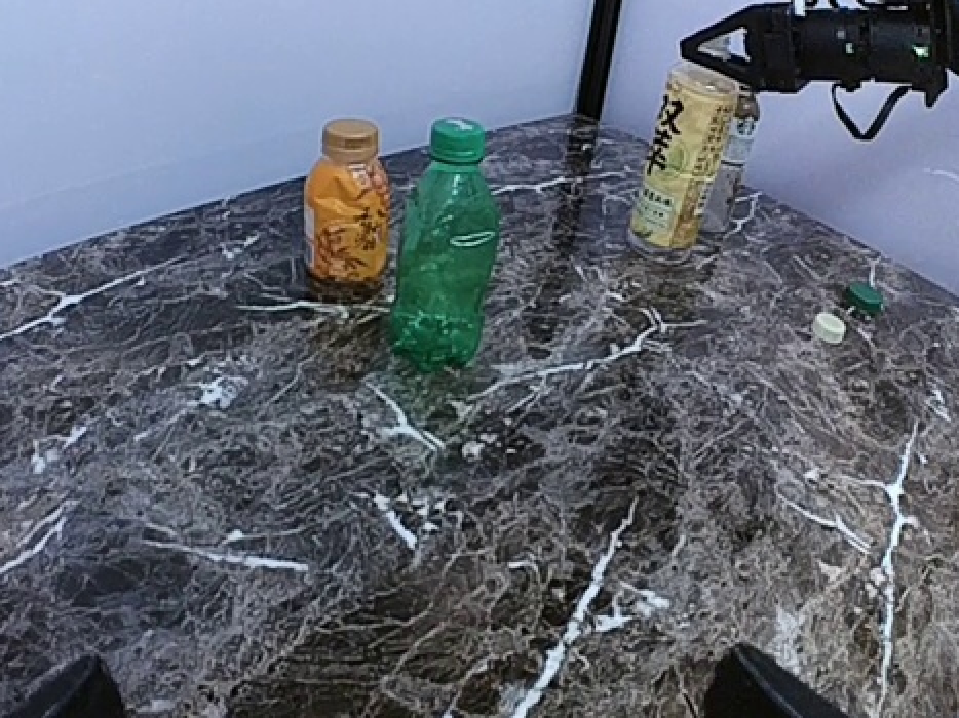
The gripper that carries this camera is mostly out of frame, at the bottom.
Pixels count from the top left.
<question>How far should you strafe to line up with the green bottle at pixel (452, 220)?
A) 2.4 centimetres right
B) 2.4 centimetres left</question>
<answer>A) 2.4 centimetres right</answer>
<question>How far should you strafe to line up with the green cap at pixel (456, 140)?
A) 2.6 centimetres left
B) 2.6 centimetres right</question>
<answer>B) 2.6 centimetres right</answer>
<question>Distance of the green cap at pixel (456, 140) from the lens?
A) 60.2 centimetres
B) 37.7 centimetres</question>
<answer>B) 37.7 centimetres</answer>
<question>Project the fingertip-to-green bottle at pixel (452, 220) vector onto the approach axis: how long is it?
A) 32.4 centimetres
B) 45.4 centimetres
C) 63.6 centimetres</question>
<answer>A) 32.4 centimetres</answer>
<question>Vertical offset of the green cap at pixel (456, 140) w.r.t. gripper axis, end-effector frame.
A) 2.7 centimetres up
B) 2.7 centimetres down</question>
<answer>A) 2.7 centimetres up</answer>
